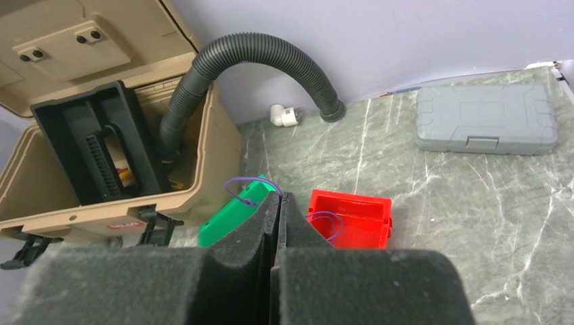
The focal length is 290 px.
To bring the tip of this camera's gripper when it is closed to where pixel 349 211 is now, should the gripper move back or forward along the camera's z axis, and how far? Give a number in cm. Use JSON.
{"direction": "forward", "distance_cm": 33.9}

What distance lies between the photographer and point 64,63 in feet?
1.70

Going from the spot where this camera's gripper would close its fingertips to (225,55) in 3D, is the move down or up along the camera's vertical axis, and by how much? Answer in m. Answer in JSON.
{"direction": "up", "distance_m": 0.181}

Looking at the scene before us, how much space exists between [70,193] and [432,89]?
79.6 cm

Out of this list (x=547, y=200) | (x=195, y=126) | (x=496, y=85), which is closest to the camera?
(x=547, y=200)

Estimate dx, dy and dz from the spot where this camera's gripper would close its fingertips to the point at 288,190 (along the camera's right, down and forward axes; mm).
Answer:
(-3, 38, 421)

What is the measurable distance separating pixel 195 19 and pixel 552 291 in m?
0.65

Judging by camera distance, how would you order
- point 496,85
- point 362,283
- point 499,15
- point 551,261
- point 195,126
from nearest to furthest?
point 362,283
point 551,261
point 499,15
point 496,85
point 195,126

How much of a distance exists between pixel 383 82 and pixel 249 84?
0.895 feet

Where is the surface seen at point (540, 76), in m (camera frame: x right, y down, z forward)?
(0.459, -0.156, 0.537)

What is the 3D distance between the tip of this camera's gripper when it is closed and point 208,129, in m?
0.35

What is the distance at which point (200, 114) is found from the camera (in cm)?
55.8

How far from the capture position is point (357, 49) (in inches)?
20.71

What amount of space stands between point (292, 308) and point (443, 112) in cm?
54.9

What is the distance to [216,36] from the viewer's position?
0.50m

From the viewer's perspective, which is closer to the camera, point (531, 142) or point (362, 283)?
point (362, 283)

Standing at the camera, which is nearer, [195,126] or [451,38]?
[451,38]

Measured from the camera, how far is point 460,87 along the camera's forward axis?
51.6 centimetres

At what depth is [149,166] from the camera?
53.7cm

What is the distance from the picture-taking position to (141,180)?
0.60m

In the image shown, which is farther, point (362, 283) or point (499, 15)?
point (499, 15)

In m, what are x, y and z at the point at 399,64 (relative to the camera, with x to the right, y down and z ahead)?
(0.205, -0.184, 0.559)

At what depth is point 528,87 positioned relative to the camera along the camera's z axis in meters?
0.48

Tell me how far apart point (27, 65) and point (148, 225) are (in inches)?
15.25

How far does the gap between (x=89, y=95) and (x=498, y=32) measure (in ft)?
2.37

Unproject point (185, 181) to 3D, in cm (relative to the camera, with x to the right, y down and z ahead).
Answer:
(-23.5, 4.4, 64.2)

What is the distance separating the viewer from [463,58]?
0.54 metres
